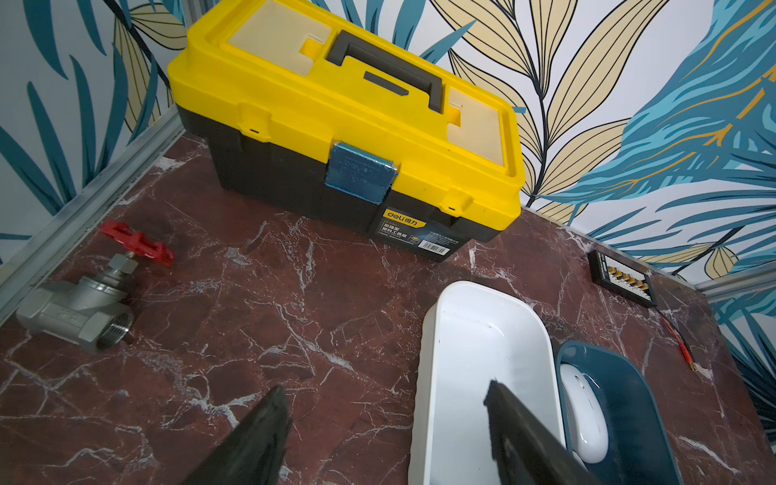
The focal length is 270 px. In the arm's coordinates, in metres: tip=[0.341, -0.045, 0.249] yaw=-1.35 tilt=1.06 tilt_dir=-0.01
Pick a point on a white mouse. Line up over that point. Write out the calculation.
White mouse: pixel (588, 431)
Where the gripper would land: (300, 411)
Error right in the picture ≈ 0.362 m
Error up in the picture ≈ -0.019 m
Picture right, in the arm's axes = (cos(yaw), sin(yaw)) = (cos(-1.35), sin(-1.35)) = (0.219, -0.976)
Picture up, in the arm's axes = (-sin(yaw), cos(yaw)) = (0.976, 0.219)
Move = error right × picture right + error up × picture up = 0.362 × (0.219, -0.976) + (-0.019) × (0.976, 0.219) = (0.061, -0.357) m
Target = tip + move = (0.341, -0.045) + (0.061, -0.357) = (0.402, -0.402) m
Distance to move = √(0.061² + (-0.357)²) = 0.362 m
Already lined up (within 0.02 m)? 0.362 ≥ 0.02, so no
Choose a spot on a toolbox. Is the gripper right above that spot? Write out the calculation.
Toolbox: pixel (343, 130)
Where the gripper would land: (300, 411)
Error right in the picture ≈ -0.017 m (measured in the arm's xy plane; from this camera angle, the point appears right of the landing spot)
Error up in the picture ≈ 0.205 m
Picture right, in the arm's axes = (cos(yaw), sin(yaw)) = (cos(-1.35), sin(-1.35)) = (0.219, -0.976)
Picture up, in the arm's axes = (-sin(yaw), cos(yaw)) = (0.976, 0.219)
Move = error right × picture right + error up × picture up = -0.017 × (0.219, -0.976) + 0.205 × (0.976, 0.219) = (0.196, 0.061) m
Target = tip + move = (0.341, -0.045) + (0.196, 0.061) = (0.537, 0.016) m
Distance to move = √(0.196² + 0.061²) = 0.205 m
Lined up (within 0.02 m)? 0.205 ≥ 0.02, so no
